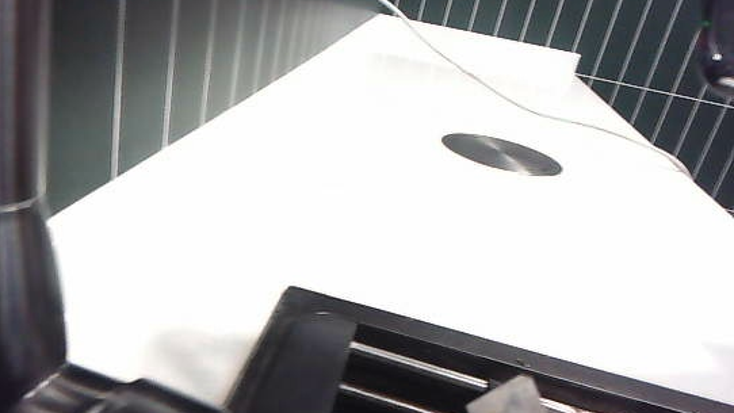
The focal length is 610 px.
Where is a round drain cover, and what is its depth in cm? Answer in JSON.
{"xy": [494, 152], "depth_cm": 85.6}
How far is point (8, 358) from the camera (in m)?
0.163
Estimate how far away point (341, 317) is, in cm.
39.2
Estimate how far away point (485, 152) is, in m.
0.848
